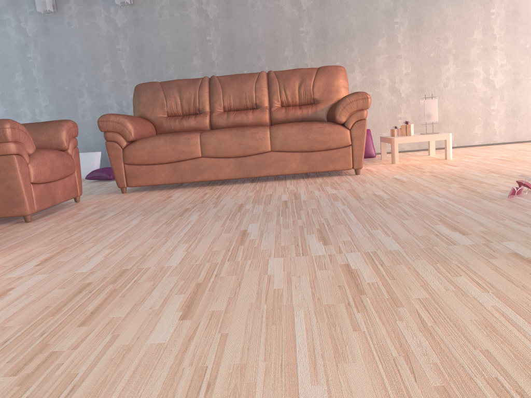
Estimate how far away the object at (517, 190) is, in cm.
233.0
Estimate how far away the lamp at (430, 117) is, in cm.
440.2
